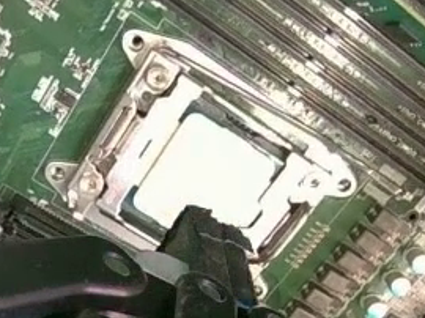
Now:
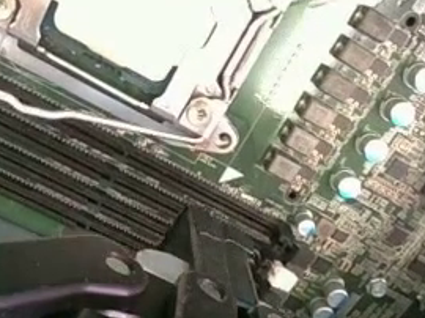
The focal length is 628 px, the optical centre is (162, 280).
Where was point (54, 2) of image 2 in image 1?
[135, 187]
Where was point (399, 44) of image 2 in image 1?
[401, 233]
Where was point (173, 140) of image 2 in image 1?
hidden
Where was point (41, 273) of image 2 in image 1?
on the gripper
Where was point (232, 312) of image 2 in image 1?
on the gripper
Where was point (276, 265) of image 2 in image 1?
out of view
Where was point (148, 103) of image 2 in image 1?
hidden
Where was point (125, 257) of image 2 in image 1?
on the gripper
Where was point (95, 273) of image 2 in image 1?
on the gripper
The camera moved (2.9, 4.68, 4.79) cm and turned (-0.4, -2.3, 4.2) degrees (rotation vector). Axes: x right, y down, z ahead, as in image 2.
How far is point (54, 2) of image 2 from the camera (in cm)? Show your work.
Same point in image 1: (135, 187)
Lens distortion: small
With the camera's turn undone = (135, 187) rotated by (0.4, 2.3, -4.2) degrees = (153, 184)
Parallax in y = 184 − 2 = 182 px
Pixels from centre = 184 − 280 = -96 px
Depth = (focal length × move down − pixels from centre × move ahead) ÷ parallax = (628 × 4.68 − (-96) × 4.79) ÷ 182 = (2939.04 − (-459.84)) ÷ 182 = 3398.88 ÷ 182 = 18.7 cm
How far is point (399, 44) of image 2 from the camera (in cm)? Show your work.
Same point in image 1: (401, 233)
Lens distortion: small
With the camera's turn undone = (401, 233) rotated by (0.4, 2.3, -4.2) degrees = (426, 209)
Parallax in y = 209 − 44 = 165 px
Pixels from centre = 209 − 280 = -71 px
Depth = (focal length × move down − pixels from centre × move ahead) ÷ parallax = (628 × 4.68 − (-71) × 4.79) ÷ 165 = (2939.04 − (-340.09)) ÷ 165 = 3279.13 ÷ 165 = 19.9 cm
